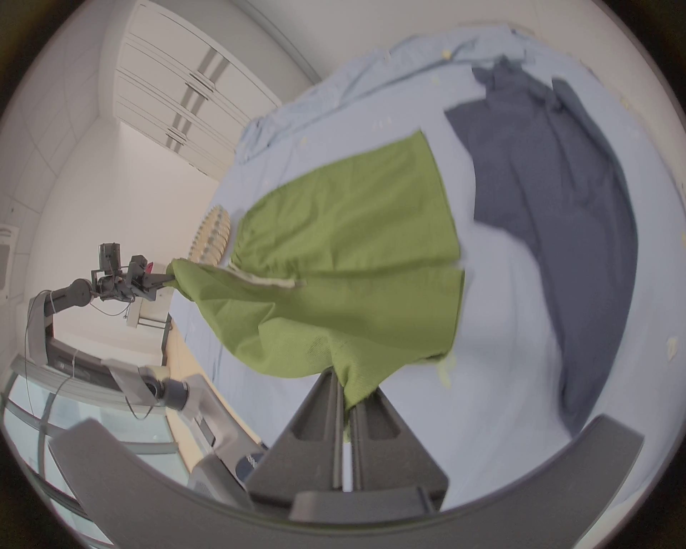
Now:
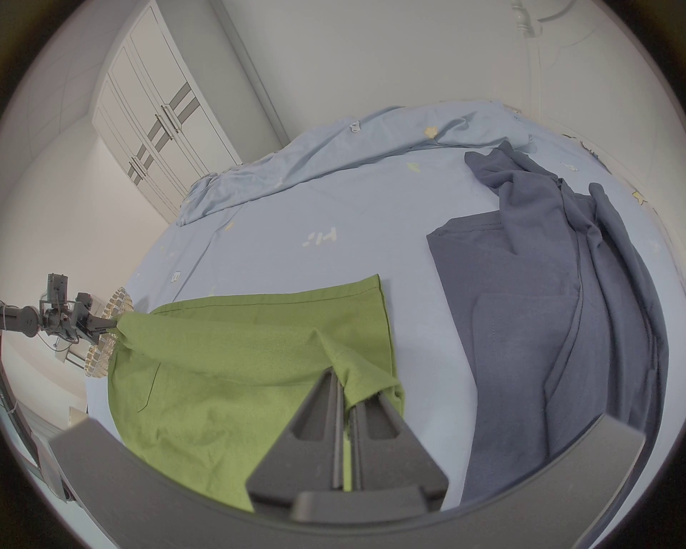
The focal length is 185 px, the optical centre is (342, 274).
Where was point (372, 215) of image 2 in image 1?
[411, 107]
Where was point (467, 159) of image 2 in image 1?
[473, 71]
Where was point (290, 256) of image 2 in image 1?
[364, 135]
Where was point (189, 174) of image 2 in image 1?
[230, 126]
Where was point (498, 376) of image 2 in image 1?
[482, 152]
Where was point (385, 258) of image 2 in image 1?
[422, 123]
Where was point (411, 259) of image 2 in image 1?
[436, 121]
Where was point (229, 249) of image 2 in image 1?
[313, 149]
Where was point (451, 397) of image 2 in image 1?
[461, 163]
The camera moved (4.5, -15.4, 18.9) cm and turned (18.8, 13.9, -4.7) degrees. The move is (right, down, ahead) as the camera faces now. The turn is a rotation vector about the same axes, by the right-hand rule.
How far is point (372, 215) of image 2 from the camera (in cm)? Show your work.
In image 1: (411, 107)
Lens distortion: too large to triangulate
Estimated depth ≈ 25.2 cm
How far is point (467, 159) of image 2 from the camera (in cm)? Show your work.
In image 1: (473, 71)
Lens distortion: too large to triangulate
Estimated depth ≈ 26.9 cm
